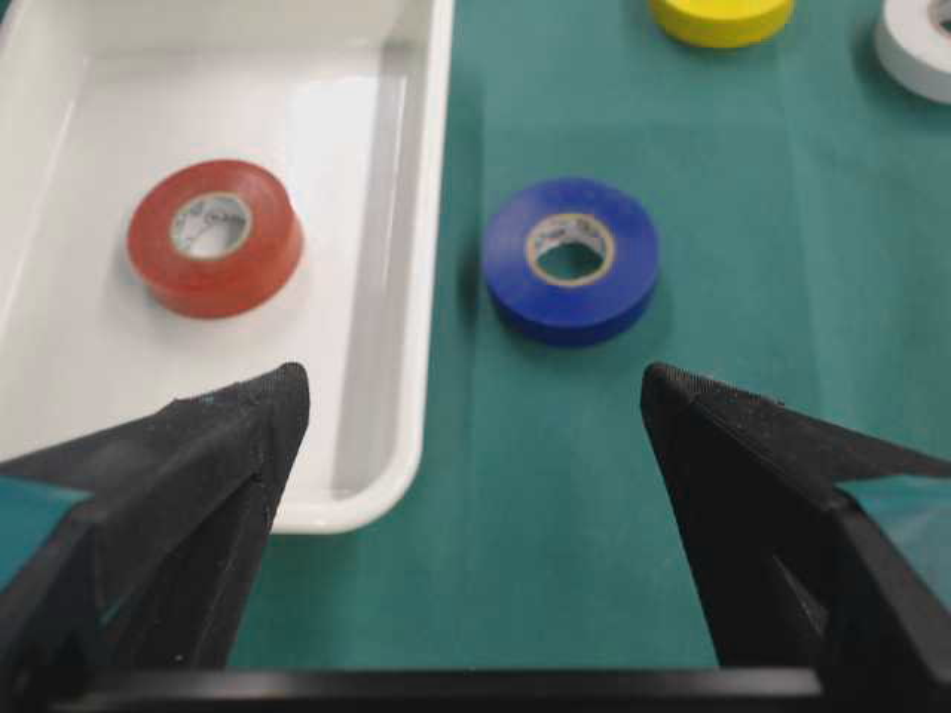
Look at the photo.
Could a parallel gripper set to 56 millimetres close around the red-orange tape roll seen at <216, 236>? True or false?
False.
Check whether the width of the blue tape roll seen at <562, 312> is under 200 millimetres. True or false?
True.
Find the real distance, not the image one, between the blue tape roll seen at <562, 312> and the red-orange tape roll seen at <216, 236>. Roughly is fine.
Roughly 166 millimetres.
